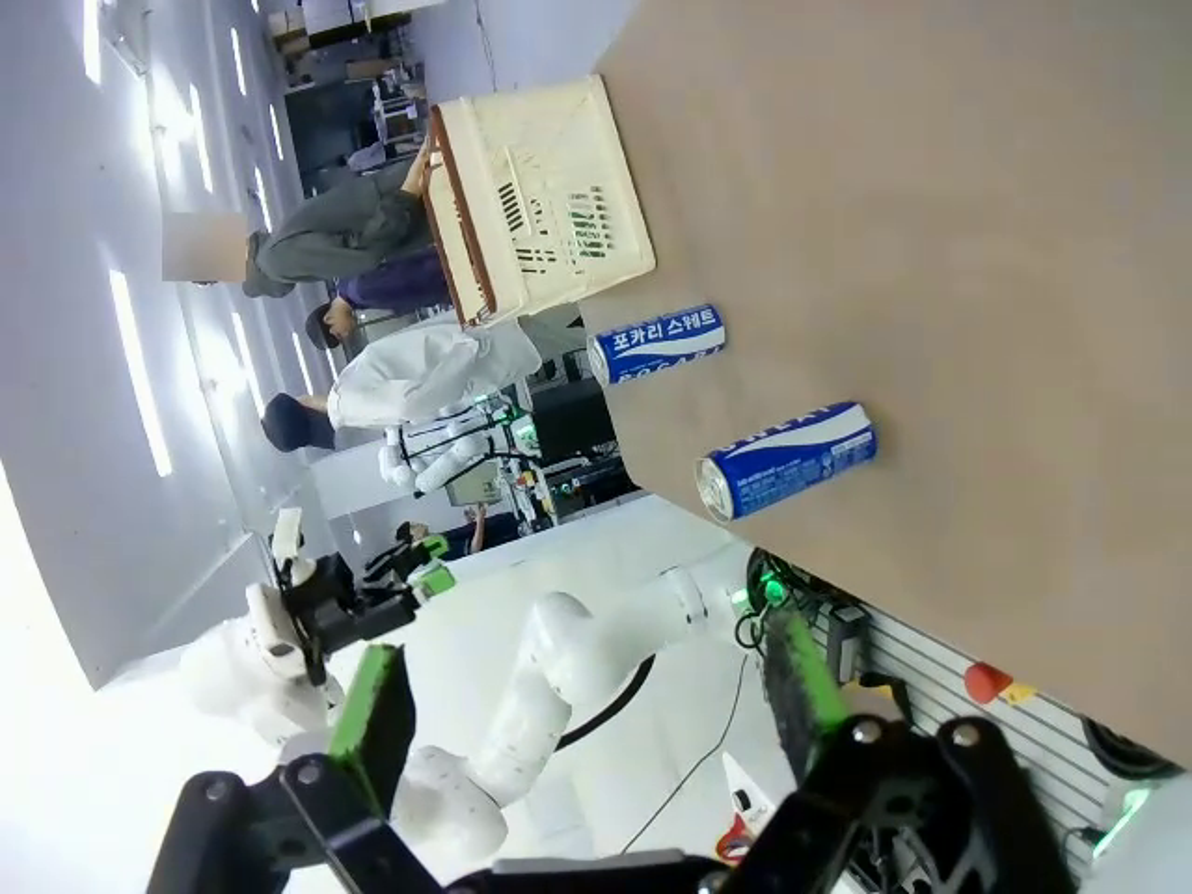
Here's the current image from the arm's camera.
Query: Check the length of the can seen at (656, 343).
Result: Roughly 13.9 cm.
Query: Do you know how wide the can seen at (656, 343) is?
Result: Roughly 4.8 cm.
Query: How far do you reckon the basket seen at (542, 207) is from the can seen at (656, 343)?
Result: Roughly 22.1 cm.
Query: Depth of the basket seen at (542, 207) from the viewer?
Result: Roughly 71.6 cm.
